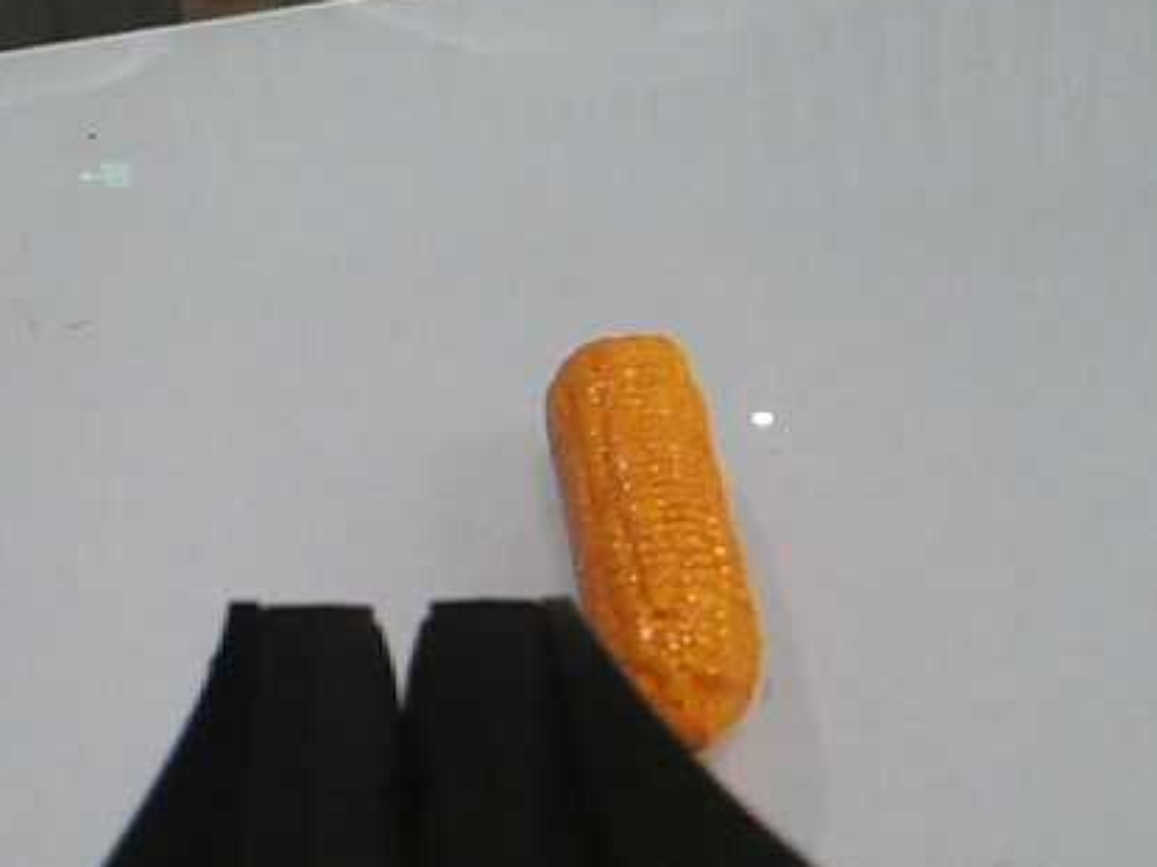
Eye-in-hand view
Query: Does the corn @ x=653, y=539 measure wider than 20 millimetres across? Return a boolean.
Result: true
